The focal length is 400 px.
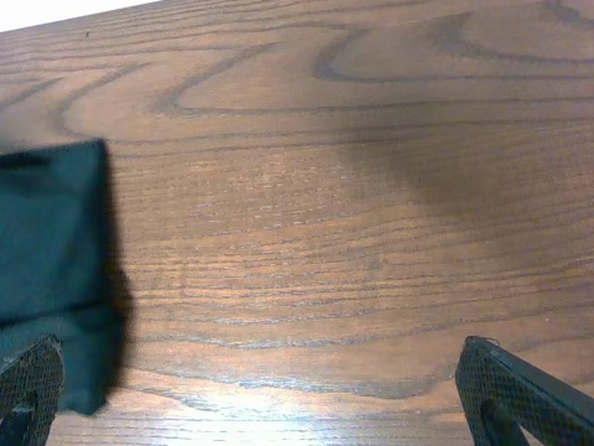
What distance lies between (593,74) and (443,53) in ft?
0.32

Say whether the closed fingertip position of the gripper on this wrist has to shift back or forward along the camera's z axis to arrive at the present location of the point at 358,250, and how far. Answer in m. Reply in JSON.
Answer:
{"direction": "forward", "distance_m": 0.194}

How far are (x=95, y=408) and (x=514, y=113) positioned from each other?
0.37 metres

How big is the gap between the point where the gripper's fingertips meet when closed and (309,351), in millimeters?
193

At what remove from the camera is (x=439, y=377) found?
267 mm

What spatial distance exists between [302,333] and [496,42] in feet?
0.84

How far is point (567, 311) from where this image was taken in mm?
266

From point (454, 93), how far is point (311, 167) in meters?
0.12

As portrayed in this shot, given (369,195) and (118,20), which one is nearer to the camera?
(369,195)

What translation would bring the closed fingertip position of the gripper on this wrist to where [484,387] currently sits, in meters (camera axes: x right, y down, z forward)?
(0.049, 0.001, -0.005)

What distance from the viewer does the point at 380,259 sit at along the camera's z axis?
28.6 centimetres

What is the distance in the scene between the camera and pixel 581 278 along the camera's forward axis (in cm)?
27.0

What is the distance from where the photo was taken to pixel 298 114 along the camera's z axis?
1.033 ft

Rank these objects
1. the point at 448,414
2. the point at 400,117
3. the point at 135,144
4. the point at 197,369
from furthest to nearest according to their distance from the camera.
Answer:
1. the point at 135,144
2. the point at 400,117
3. the point at 197,369
4. the point at 448,414

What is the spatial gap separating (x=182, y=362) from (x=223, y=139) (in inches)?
6.83

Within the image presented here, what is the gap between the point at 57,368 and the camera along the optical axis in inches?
3.50

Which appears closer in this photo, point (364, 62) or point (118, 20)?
point (364, 62)

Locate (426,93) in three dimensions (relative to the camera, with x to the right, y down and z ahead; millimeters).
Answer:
(95, -96, 306)

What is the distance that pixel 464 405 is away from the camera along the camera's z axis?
0.10 meters

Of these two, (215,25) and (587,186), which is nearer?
(587,186)

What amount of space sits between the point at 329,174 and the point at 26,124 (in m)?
0.28

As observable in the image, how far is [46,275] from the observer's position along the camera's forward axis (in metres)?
0.29

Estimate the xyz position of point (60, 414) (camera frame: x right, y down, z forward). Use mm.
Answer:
(-181, 146, 289)

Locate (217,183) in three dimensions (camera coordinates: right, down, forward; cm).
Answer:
(-6.3, -3.1, 31.1)

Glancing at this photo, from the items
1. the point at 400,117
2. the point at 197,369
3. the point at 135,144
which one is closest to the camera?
the point at 197,369

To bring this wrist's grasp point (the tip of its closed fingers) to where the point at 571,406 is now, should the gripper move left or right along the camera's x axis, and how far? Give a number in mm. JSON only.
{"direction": "right", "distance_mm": 53}

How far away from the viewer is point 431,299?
0.28 m
